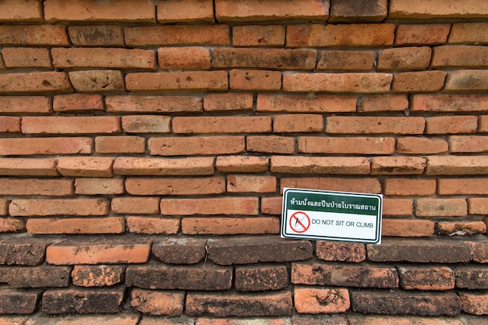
The overall length of the rectangular sign @ (331, 216) works out to 28 cm.
The red brick @ (340, 35) and the dark brick @ (405, 303) sit about 74 cm from each other.
Judging from the image, the dark brick @ (405, 303) is about 30 cm long.
